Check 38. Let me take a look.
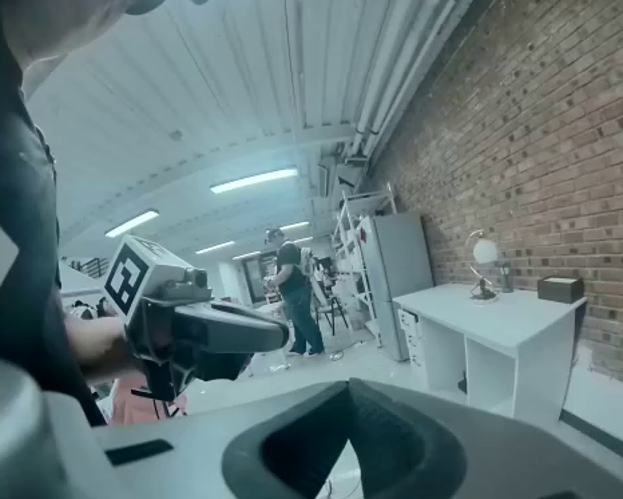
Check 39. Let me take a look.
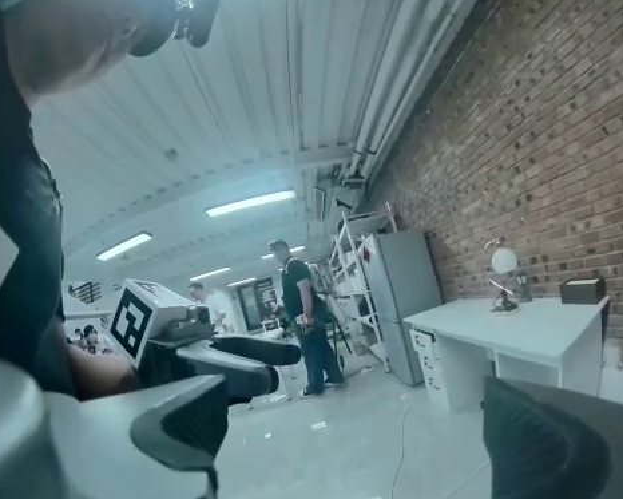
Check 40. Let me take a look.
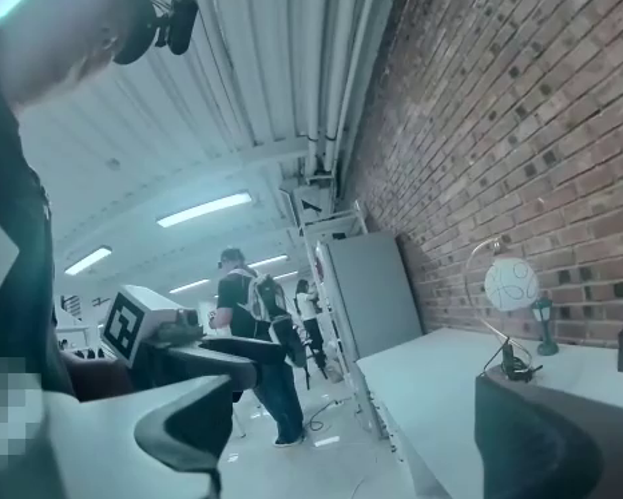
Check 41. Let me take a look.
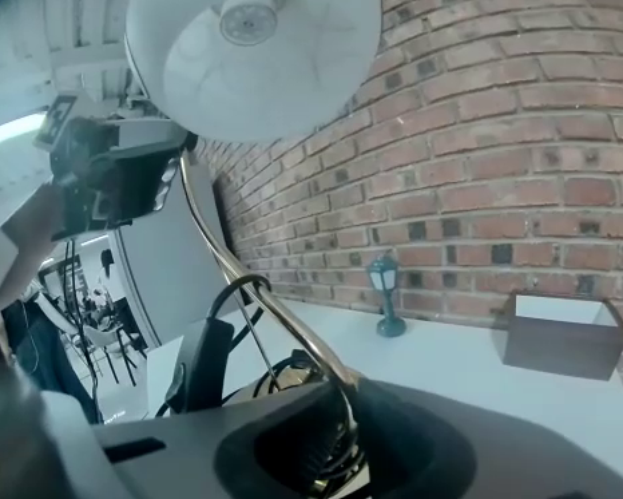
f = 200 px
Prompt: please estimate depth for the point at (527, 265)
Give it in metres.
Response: 0.25 m.

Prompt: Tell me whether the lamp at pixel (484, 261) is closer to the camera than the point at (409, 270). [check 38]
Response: Yes.

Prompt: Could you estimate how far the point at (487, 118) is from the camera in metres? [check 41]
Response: 0.26 m.

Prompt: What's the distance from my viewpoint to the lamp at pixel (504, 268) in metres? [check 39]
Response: 0.71 m.

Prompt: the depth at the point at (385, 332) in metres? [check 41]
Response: 0.42 m.

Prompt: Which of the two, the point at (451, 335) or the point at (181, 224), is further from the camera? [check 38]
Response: The point at (181, 224).

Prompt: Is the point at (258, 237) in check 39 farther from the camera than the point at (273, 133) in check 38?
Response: Yes.

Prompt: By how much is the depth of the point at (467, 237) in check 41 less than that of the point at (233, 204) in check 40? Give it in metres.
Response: 2.05 m.

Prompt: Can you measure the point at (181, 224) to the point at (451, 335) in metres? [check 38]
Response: 5.35 m.

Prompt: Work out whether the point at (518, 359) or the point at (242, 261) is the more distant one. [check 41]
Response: The point at (242, 261).

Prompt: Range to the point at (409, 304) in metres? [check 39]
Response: 1.62 m.

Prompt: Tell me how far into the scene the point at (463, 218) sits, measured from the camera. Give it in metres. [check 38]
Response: 1.30 m.

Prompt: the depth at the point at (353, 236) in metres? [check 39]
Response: 2.42 m.

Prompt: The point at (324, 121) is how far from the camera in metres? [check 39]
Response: 2.12 m.

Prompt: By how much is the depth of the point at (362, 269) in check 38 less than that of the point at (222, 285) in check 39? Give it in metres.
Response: 1.79 m.

